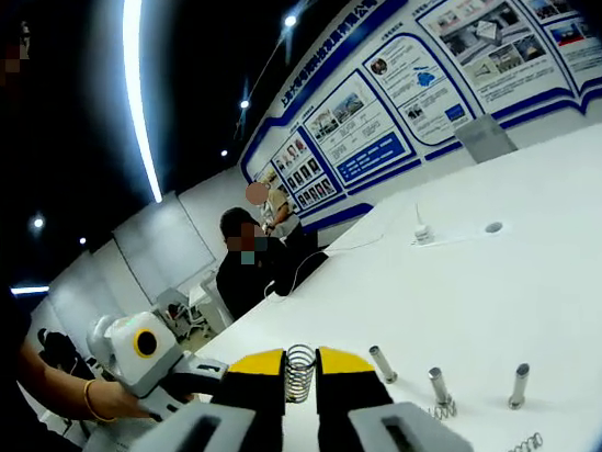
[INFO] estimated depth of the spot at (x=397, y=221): 0.752 m
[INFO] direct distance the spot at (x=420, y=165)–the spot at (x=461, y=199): 1.790 m
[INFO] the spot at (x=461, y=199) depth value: 0.567 m
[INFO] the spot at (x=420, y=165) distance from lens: 2.096 m
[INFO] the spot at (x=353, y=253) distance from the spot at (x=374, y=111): 2.006 m
